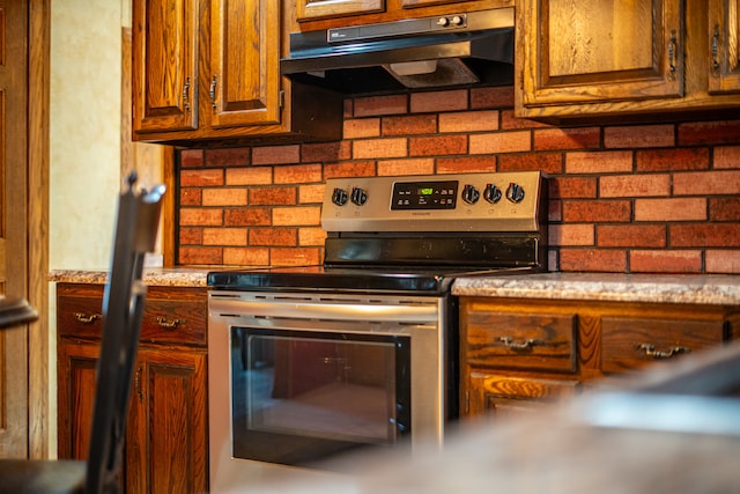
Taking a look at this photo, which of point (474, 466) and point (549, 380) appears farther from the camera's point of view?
point (549, 380)

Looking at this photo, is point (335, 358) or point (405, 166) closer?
point (335, 358)

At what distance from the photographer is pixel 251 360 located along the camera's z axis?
238 centimetres

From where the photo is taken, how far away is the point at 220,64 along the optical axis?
2.77m

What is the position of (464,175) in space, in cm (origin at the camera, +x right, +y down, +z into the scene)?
(30, -23, 260)

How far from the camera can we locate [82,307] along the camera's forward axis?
2703 millimetres

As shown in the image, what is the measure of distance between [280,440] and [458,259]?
77 cm

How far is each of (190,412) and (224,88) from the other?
42.1 inches

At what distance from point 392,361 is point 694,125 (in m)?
1.14

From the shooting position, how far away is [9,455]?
3.56 m

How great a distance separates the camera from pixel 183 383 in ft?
8.25

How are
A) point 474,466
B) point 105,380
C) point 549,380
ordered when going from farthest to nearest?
point 549,380 → point 105,380 → point 474,466

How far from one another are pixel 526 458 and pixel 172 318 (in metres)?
2.26

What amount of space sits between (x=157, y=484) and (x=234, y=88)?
130 centimetres

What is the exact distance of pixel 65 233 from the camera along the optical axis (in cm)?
375

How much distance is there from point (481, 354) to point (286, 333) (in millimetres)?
571

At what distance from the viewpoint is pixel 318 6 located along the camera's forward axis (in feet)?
8.55

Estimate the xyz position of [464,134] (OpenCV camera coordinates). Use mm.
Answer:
(312, -372, 2730)

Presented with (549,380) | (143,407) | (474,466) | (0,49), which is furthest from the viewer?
(0,49)

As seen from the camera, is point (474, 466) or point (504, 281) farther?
point (504, 281)

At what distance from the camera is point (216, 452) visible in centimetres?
243

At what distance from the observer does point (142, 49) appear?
292 centimetres

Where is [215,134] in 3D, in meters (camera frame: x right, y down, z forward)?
(-0.53, -0.38, 2.80)
